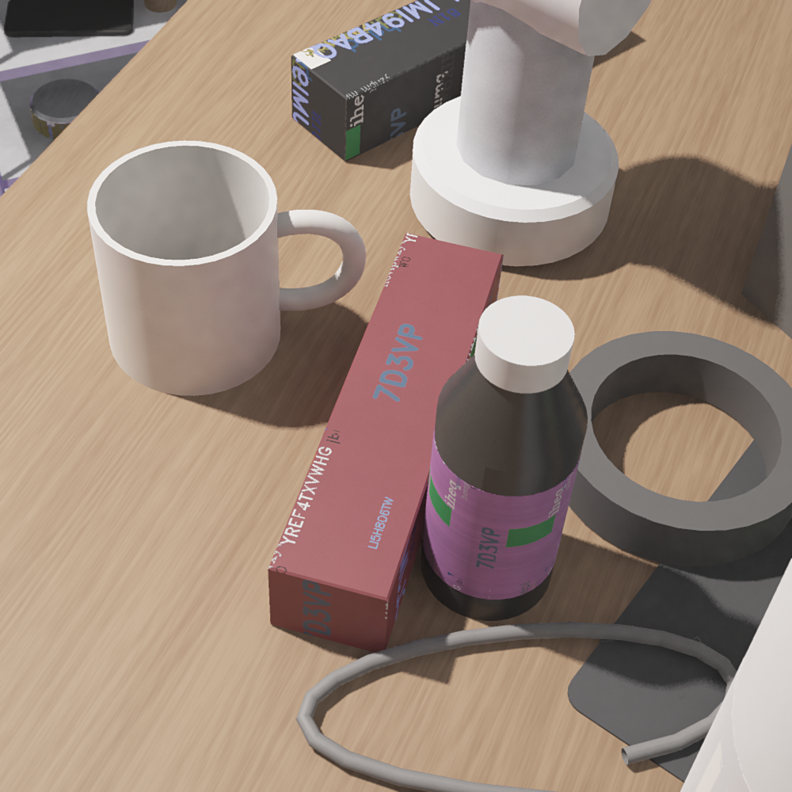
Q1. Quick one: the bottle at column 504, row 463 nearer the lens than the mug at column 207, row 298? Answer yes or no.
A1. Yes.

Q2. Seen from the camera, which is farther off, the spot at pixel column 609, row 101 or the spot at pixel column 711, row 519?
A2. The spot at pixel column 609, row 101.

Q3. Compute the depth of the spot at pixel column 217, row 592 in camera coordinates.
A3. 50.8 cm.

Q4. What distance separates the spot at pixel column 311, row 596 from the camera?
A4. 47.7 cm.

